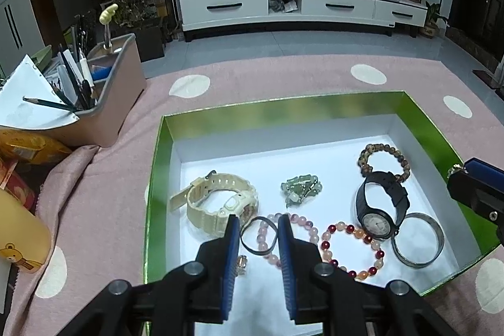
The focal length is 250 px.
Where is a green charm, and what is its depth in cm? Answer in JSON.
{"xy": [298, 187], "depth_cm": 23.6}
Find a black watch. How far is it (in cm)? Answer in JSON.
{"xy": [375, 222], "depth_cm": 20.1}
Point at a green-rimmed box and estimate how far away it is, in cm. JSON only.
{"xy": [267, 143], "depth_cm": 27.9}
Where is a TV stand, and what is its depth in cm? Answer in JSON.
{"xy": [328, 4], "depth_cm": 150.0}
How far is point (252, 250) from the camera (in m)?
0.211
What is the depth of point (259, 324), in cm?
16.8
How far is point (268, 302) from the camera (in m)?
0.180
